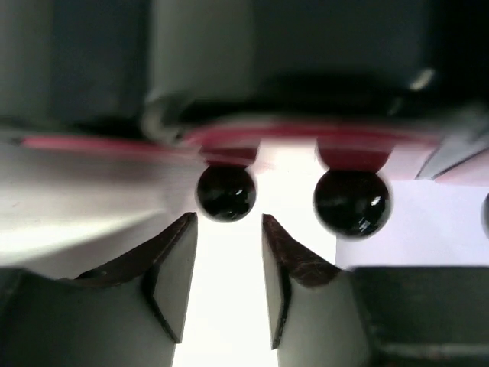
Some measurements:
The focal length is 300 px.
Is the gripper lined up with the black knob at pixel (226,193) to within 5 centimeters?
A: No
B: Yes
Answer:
B
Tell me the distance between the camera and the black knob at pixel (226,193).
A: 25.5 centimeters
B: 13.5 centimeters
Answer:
B
